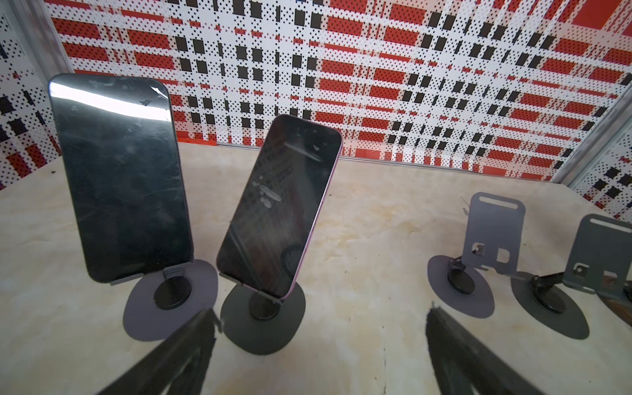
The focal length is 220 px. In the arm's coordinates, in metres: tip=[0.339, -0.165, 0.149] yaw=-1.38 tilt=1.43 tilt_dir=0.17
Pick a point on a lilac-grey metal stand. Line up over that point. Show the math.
Lilac-grey metal stand: pixel (492, 232)
Spot straight below the gripper: below the picture
Gap right in the picture ≈ 0.208 m
Gap up in the picture ≈ 0.135 m
Picture right, in the arm's axes = (cos(yaw), sin(yaw)) = (cos(-1.38), sin(-1.38)) = (0.190, -0.982)
Picture up, in the arm's axes = (-sin(yaw), cos(yaw)) = (0.982, 0.190)
Move = gap right × picture right + gap up × picture up = 0.208 × (0.190, -0.982) + 0.135 × (0.982, 0.190) = (0.172, -0.179) m
Target = tip + move = (0.339, -0.165) + (0.172, -0.179) = (0.511, -0.344) m
Distance to move = √(0.172² + (-0.179)²) = 0.248 m
Lined up to begin with (within 0.02 m)? 0.248 ≥ 0.02, so no
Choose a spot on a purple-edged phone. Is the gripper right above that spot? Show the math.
Purple-edged phone: pixel (280, 208)
Spot straight below the gripper: below the picture
Gap right in the picture ≈ -0.029 m
Gap up in the picture ≈ 0.106 m
Picture right, in the arm's axes = (cos(yaw), sin(yaw)) = (cos(-1.38), sin(-1.38)) = (0.190, -0.982)
Picture up, in the arm's axes = (-sin(yaw), cos(yaw)) = (0.982, 0.190)
Move = gap right × picture right + gap up × picture up = -0.029 × (0.190, -0.982) + 0.106 × (0.982, 0.190) = (0.099, 0.049) m
Target = tip + move = (0.339, -0.165) + (0.099, 0.049) = (0.438, -0.116) m
Distance to move = √(0.099² + 0.049²) = 0.110 m
Lined up (within 0.02 m)? 0.110 ≥ 0.02, so no
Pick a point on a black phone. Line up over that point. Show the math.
Black phone: pixel (119, 178)
Spot straight below the gripper: below the picture
Gap right in the picture ≈ -0.153 m
Gap up in the picture ≈ 0.103 m
Picture right, in the arm's axes = (cos(yaw), sin(yaw)) = (cos(-1.38), sin(-1.38)) = (0.190, -0.982)
Picture up, in the arm's axes = (-sin(yaw), cos(yaw)) = (0.982, 0.190)
Move = gap right × picture right + gap up × picture up = -0.153 × (0.190, -0.982) + 0.103 × (0.982, 0.190) = (0.072, 0.170) m
Target = tip + move = (0.339, -0.165) + (0.072, 0.170) = (0.411, 0.005) m
Distance to move = √(0.072² + 0.170²) = 0.185 m
Lined up to begin with (within 0.02 m)? 0.185 ≥ 0.02, so no
